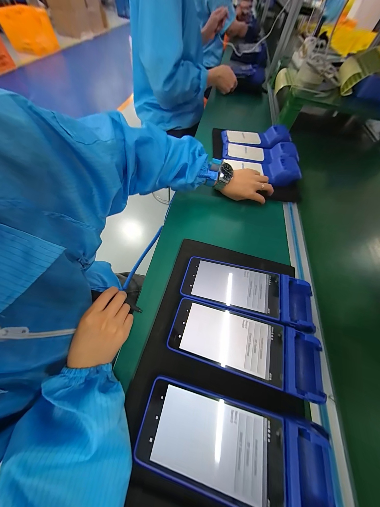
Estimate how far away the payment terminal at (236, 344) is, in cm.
24.6
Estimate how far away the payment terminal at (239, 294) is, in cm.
28.5
